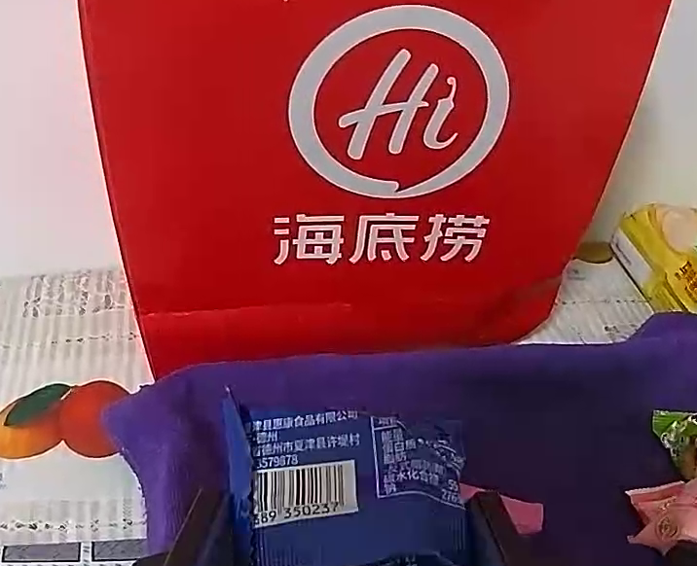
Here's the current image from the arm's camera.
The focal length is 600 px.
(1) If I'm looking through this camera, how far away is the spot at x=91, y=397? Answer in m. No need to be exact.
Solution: 0.29 metres
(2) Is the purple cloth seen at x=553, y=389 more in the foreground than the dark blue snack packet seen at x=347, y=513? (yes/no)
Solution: no
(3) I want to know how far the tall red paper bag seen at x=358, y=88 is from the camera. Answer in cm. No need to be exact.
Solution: 21 centimetres
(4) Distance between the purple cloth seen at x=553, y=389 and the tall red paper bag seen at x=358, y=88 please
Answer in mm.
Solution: 183 millimetres
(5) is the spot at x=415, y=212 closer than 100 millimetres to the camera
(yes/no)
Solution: no
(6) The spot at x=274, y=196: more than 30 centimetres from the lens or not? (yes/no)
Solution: no
